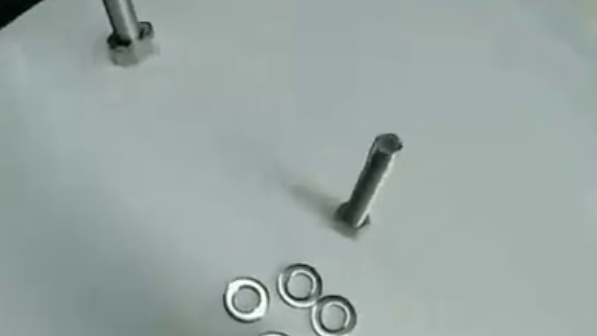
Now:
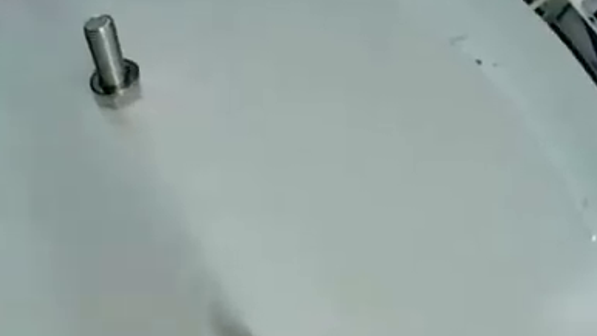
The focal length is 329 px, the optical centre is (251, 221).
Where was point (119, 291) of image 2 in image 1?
[183, 195]
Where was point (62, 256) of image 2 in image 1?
[111, 185]
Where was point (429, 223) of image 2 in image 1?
[454, 81]
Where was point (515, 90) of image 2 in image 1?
out of view
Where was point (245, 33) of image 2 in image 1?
out of view
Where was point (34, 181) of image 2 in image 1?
[67, 137]
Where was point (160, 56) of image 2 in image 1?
[163, 21]
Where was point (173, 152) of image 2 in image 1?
[204, 74]
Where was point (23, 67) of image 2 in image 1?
[32, 68]
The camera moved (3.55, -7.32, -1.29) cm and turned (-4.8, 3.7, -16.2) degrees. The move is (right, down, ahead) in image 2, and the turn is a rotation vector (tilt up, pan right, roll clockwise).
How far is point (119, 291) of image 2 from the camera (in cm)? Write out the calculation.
Same point in image 1: (183, 195)
Lens distortion: too large to triangulate
Estimated depth ~ 16.5 cm
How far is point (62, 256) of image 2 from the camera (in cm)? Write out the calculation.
Same point in image 1: (111, 185)
Lens distortion: too large to triangulate
Estimated depth ~ 16.6 cm
